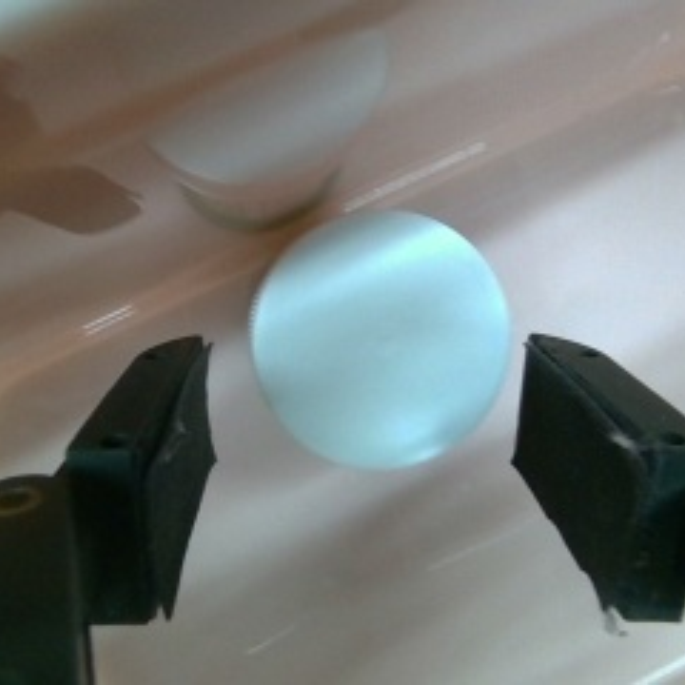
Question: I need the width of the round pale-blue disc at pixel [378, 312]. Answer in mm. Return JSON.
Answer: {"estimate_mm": 40}

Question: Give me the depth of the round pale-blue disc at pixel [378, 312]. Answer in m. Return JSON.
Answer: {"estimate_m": 0.094}

